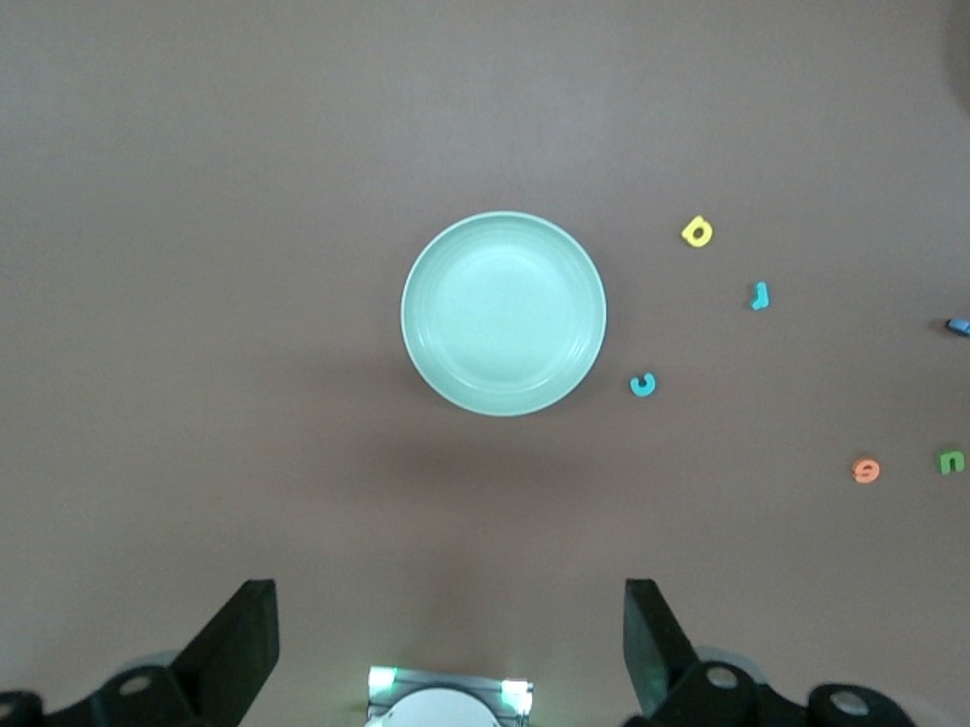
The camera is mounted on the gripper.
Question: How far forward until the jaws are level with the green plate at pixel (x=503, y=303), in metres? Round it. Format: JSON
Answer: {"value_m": 0.43}

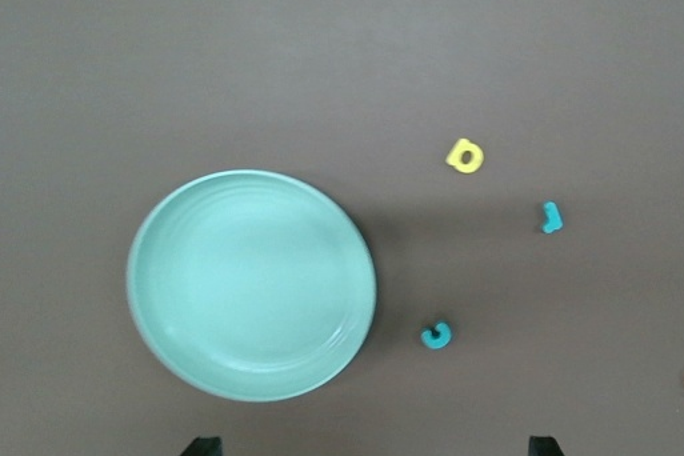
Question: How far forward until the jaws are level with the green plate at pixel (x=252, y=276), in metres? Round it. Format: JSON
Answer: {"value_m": 0.27}

